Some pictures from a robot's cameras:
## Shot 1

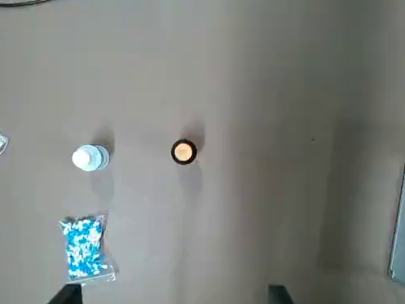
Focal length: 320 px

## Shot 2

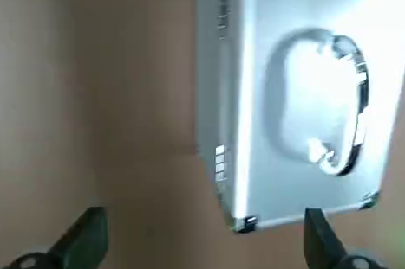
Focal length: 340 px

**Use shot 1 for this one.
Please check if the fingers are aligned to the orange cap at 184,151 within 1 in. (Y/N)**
N.

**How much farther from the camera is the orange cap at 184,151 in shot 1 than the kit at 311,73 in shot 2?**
10.2 in.

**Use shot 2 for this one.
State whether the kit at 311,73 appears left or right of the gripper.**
Right.

